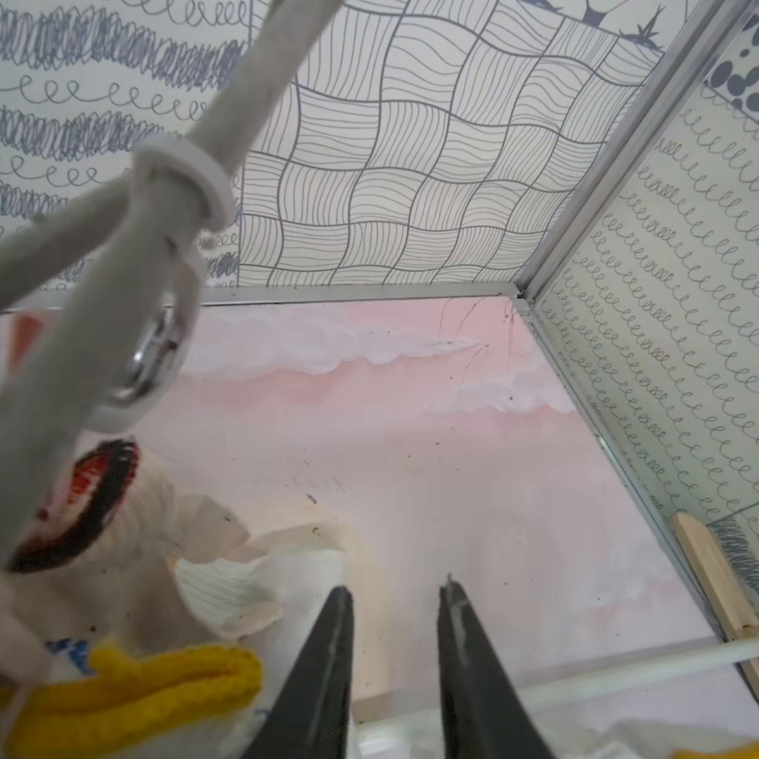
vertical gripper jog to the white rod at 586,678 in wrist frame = 241 millimetres down.
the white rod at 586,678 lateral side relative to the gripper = Right.
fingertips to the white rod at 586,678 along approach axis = 119 millimetres.
